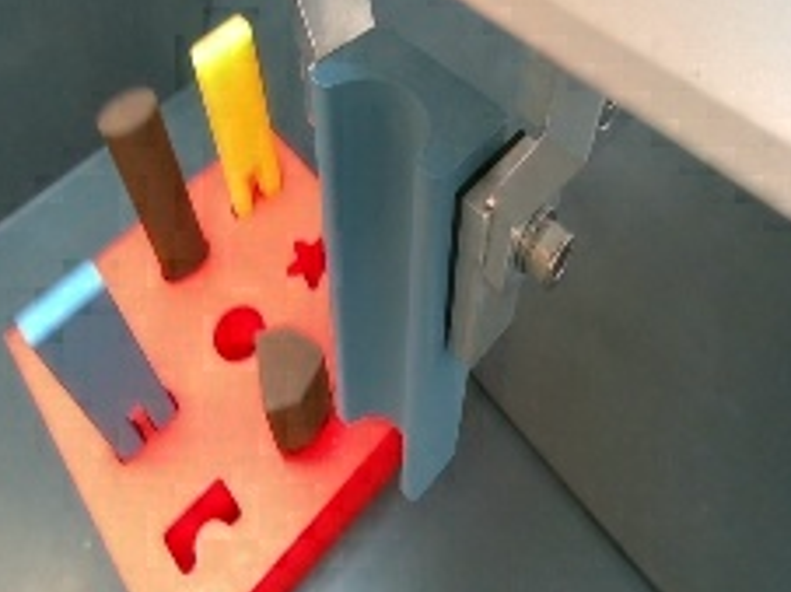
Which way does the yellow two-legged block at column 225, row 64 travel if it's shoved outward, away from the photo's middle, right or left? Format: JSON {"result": "left"}
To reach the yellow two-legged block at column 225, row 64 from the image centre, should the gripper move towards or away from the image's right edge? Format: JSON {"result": "away from"}
